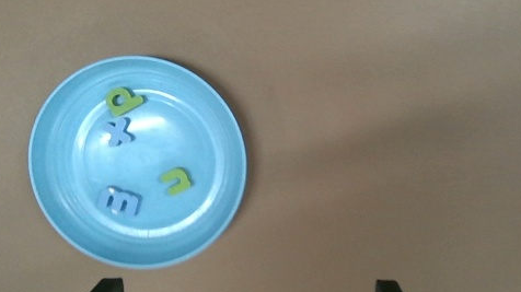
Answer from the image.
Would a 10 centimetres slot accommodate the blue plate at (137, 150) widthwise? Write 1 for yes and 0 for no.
0

